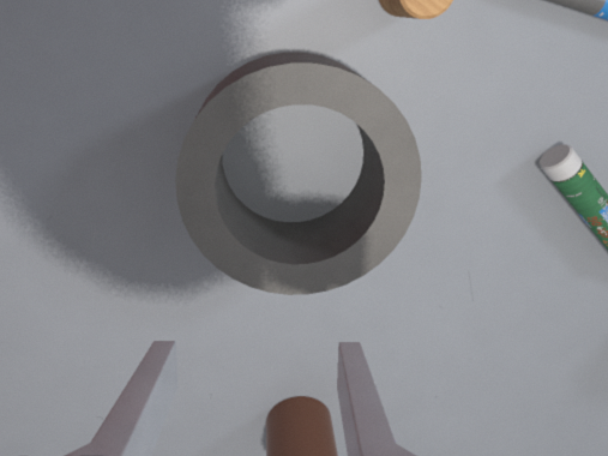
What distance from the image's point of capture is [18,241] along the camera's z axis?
10.51 inches

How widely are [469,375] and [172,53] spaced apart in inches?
10.78

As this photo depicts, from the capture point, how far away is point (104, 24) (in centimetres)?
22.4

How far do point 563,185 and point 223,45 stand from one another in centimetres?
19.4

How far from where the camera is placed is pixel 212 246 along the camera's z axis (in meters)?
0.225

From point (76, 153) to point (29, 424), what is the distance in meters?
0.189

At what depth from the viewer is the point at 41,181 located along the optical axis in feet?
0.832

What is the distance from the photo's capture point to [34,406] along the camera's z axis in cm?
31.5

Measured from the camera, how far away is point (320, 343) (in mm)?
314

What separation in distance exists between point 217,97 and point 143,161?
7.8cm

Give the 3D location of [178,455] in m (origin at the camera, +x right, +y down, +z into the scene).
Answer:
(-0.086, 0.154, 0.344)

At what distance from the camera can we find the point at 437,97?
0.829 ft

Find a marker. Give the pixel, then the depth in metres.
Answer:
(596,209), 0.269 metres

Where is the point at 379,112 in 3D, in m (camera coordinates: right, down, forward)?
(0.032, -0.050, 0.205)

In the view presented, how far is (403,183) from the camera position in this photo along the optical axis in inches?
8.65
